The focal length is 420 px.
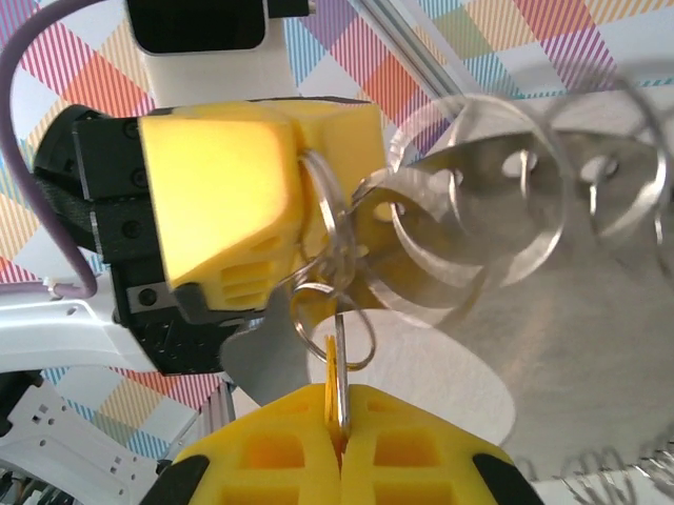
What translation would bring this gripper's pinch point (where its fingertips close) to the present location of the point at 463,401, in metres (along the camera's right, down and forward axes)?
(0.123, 0.104, 0.296)

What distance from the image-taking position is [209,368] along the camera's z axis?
24.8cm

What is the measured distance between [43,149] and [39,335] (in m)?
0.14

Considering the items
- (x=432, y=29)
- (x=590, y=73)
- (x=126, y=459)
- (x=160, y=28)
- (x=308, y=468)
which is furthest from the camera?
(x=432, y=29)

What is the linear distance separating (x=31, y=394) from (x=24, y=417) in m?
0.02

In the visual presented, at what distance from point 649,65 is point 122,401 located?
37.76 inches

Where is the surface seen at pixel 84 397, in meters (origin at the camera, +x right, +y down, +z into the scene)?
(-0.453, 0.263, 0.752)

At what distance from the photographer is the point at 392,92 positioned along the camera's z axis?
79.0cm

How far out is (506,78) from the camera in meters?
0.67

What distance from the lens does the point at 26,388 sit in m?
0.37

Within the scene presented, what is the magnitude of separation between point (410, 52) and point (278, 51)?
0.70 metres

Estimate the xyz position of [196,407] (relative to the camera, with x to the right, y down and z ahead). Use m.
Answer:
(-0.275, 0.313, 0.836)

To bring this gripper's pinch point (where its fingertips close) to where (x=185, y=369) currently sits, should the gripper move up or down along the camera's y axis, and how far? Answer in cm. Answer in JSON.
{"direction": "down", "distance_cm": 3.5}

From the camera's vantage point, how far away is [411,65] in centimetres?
78.1

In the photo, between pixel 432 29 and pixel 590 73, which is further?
pixel 432 29

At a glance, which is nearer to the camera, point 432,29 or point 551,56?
point 551,56

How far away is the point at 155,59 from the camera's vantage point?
0.444ft

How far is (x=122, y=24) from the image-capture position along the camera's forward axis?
2.058 ft

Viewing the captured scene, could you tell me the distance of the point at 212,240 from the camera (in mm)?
72

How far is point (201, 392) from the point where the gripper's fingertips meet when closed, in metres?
0.82

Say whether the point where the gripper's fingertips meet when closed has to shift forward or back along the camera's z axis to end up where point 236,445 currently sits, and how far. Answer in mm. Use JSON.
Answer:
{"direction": "back", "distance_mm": 26}

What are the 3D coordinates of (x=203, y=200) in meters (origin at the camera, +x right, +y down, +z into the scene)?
(-0.022, -0.009, 0.071)

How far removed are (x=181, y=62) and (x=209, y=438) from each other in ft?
0.40

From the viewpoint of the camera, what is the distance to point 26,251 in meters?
0.66

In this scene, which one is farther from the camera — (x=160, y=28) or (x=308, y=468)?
(x=160, y=28)

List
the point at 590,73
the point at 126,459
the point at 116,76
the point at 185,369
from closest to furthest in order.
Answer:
the point at 185,369, the point at 126,459, the point at 590,73, the point at 116,76

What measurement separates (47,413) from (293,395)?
416mm
